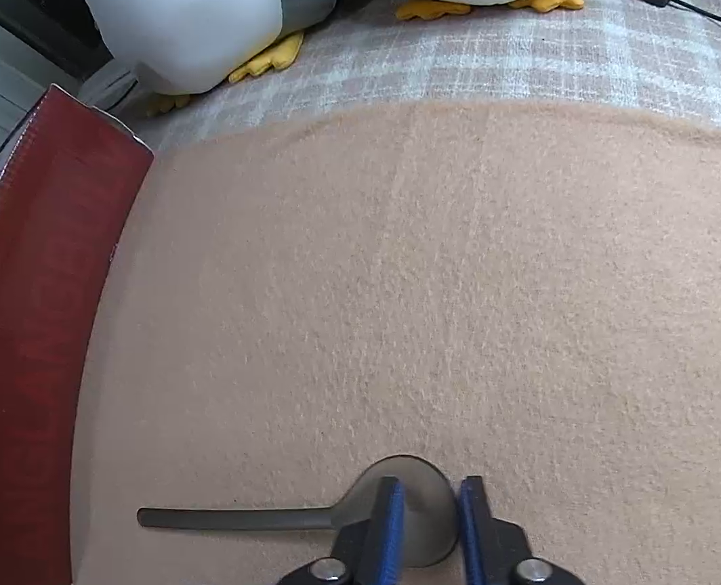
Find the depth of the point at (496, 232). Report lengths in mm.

roughly 138 millimeters

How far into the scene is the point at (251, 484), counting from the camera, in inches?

roughly 5.7 inches

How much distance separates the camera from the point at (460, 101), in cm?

roughly 16.8 centimeters

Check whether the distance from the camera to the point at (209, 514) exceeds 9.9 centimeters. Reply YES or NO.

YES

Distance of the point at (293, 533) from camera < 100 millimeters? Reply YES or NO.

NO

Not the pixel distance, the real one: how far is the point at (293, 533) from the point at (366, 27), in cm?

roughly 26.9 centimeters

